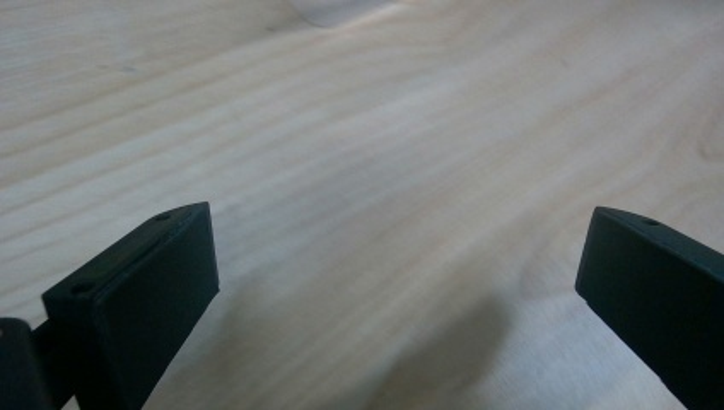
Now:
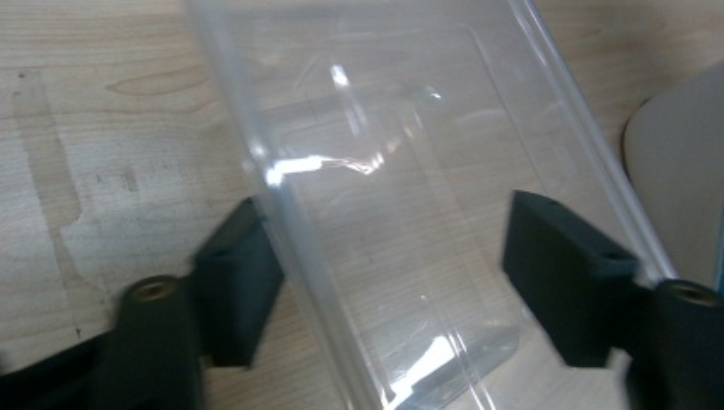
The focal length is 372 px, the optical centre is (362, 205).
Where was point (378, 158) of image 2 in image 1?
out of view
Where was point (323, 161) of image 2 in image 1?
out of view
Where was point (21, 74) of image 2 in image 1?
out of view
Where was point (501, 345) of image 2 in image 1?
out of view
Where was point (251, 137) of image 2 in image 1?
out of view
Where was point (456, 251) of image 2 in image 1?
out of view
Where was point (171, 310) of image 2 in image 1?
on the gripper
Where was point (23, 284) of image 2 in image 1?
out of view
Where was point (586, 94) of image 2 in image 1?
out of view
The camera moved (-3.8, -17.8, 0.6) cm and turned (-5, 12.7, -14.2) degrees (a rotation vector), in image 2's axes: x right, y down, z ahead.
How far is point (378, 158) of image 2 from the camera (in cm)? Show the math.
Match in image 1: out of view, so can't triangulate
Depth ≈ 16.4 cm
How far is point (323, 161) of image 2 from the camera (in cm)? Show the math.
Match in image 1: out of view, so can't triangulate
Depth ≈ 15.4 cm
